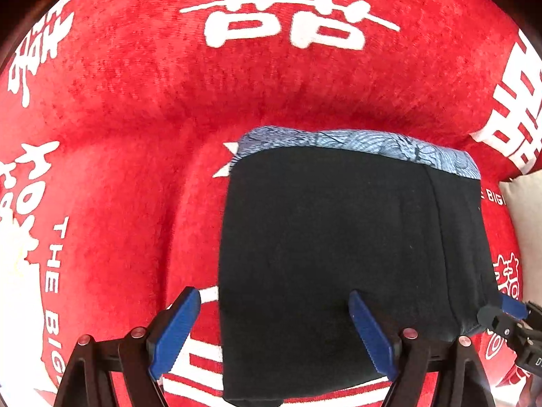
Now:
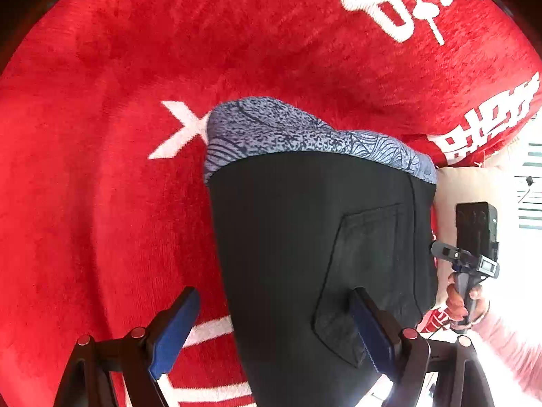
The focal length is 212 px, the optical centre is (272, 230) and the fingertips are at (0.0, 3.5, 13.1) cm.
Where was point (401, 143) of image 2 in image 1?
[403, 136]
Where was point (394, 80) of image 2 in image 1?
[386, 85]
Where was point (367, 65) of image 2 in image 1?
[354, 81]
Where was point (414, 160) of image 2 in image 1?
[425, 149]
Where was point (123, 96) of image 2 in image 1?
[200, 141]
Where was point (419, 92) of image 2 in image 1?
[418, 86]
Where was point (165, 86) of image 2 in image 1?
[225, 133]
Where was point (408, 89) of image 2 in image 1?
[405, 88]
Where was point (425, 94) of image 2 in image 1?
[427, 85]
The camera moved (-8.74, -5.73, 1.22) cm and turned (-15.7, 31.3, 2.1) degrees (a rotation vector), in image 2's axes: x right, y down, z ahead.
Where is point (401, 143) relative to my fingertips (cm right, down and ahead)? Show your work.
In image 1: (403, 136)
Lens distortion: large, but it mostly cancels out here
Corrected for the turn = (403, 136) rotated by (15.7, -31.3, -2.1) degrees = (278, 75)
Parallax in x = 278 - 401 = -123 px
Pixels from centre = 278 - 272 = 6 px
Depth = (focal length · move right - pixels from centre · move ahead) / parallax = (212 · (-8.74) - 6 · 1.22) / (-123) = (-1852.88 - 7.32) / (-123) = -1860.2 / (-123) = 15.1 cm
Right of the camera ≈ 11.4 cm
Down from the camera ≈ -7.7 cm
From the fingertips = (right, down, depth) - fingertips = (11.4, -7.7, 15.1) - (0.0, 3.5, 13.1) = (11.4, -11.2, 2.0) cm
Would the fingertips close on that exact spot? no
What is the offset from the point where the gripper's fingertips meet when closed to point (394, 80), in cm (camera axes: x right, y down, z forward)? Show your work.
In image 1: (386, 85)
Lens distortion: large, but it mostly cancels out here
Corrected for the turn = (386, 85) rotated by (15.7, -31.3, -2.1) degrees = (265, 5)
Parallax in x = 265 - 394 = -129 px
Pixels from centre = 265 - 272 = -7 px
Depth = (focal length · move right - pixels from centre · move ahead) / parallax = (212 · (-8.74) - (-7) · 1.22) / (-129) = (-1852.88 - (-8.54)) / (-129) = -1844.34 / (-129) = 14.3 cm
Right of the camera ≈ 11.9 cm
Down from the camera ≈ -14.7 cm
From the fingertips = (right, down, depth) - fingertips = (11.9, -14.7, 14.3) - (0.0, 3.5, 13.1) = (11.9, -18.2, 1.2) cm
Would the fingertips close on that exact spot? no
